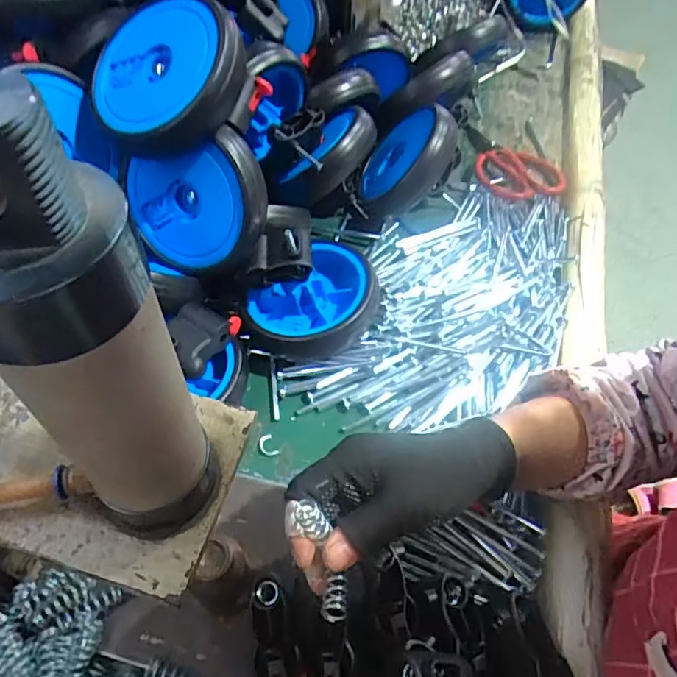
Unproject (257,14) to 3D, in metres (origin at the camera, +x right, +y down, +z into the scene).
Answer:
(-0.087, -0.347, 0.570)

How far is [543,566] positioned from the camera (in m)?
0.395

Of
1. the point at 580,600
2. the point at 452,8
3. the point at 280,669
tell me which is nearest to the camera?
the point at 280,669

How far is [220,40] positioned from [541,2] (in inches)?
27.28

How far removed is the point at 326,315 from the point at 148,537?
33.0 cm

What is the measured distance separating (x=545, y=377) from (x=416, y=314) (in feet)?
0.508

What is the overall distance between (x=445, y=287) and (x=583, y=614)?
30.4cm

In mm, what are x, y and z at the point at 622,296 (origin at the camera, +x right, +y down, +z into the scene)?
(756, -113, 1466)

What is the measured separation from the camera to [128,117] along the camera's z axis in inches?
16.19

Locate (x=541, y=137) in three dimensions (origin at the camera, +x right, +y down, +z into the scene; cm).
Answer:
(26.8, -26.6, 72.3)

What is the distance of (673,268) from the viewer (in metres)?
1.525

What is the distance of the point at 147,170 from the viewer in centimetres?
44.0

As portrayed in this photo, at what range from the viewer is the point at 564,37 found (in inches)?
33.37

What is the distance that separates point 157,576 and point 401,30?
911mm

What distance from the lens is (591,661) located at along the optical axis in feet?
1.127

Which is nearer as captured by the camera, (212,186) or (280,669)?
(280,669)

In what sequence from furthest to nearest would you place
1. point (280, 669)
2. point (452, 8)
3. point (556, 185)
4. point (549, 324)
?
1. point (452, 8)
2. point (556, 185)
3. point (549, 324)
4. point (280, 669)

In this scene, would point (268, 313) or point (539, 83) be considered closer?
point (268, 313)

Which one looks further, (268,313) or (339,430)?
(268,313)

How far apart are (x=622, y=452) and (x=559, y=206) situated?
0.368m

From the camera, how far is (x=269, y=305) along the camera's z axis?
0.525 metres

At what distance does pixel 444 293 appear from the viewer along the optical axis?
0.535 metres

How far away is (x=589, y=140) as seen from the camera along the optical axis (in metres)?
0.688
